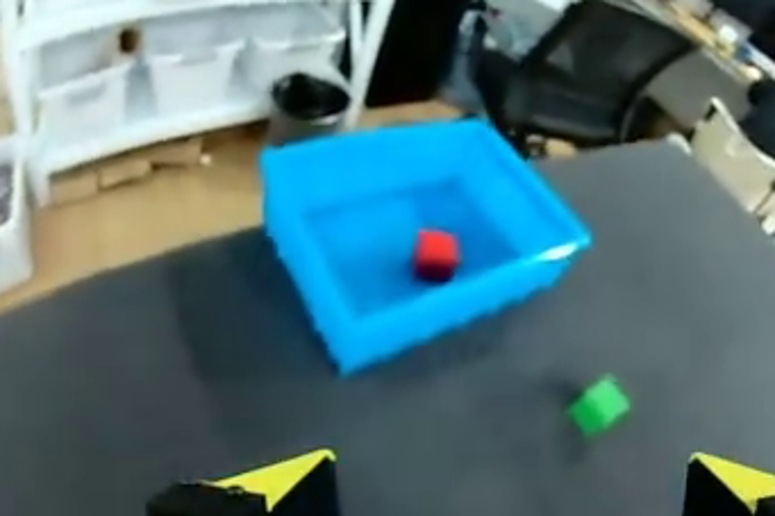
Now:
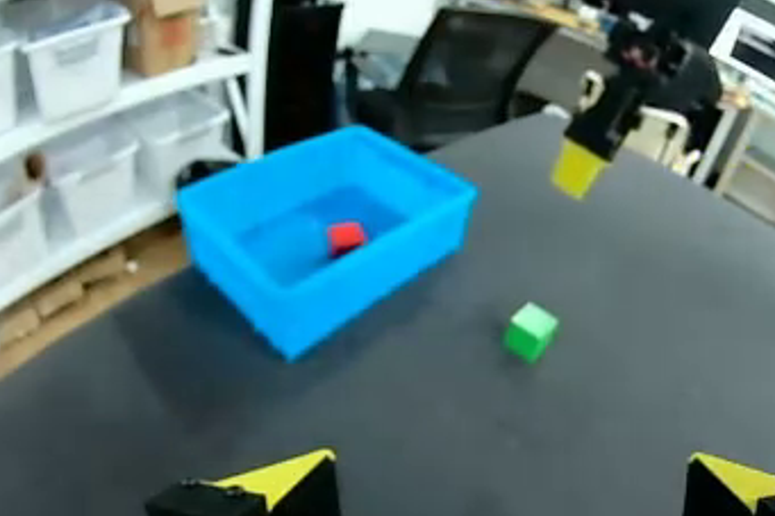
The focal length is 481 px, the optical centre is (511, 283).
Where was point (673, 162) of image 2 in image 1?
[768, 214]
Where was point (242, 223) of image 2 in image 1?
[327, 199]
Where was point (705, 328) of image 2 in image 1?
[761, 436]
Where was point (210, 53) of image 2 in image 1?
out of view
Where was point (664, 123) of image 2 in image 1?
[774, 174]
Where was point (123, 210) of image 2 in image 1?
[212, 102]
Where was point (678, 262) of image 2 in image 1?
[756, 354]
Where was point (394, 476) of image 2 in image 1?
out of view
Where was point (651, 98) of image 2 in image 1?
moved
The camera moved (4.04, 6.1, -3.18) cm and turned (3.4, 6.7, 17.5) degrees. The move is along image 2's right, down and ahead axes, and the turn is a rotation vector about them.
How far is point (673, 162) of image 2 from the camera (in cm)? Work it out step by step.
In image 1: (768, 214)
Lens distortion: too large to triangulate
Estimated depth ≈ 188.1 cm
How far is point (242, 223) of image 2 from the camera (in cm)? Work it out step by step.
In image 1: (327, 199)
Lens distortion: too large to triangulate
Estimated depth ≈ 40.0 cm
